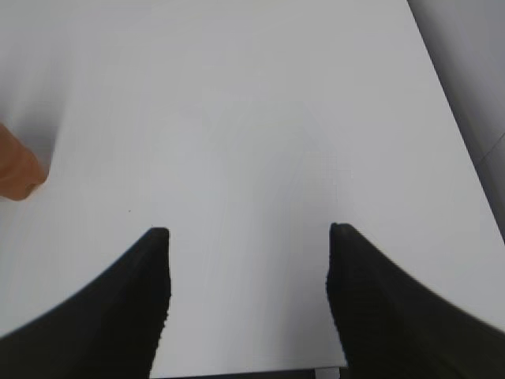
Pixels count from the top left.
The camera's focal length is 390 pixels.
i need the depth for the bottle at column 21, row 173
Somewhere near 42.3 cm.
teleop check: sideways distance from claw to the bottle at column 21, row 173?
It comes to 24.2 cm to the left.
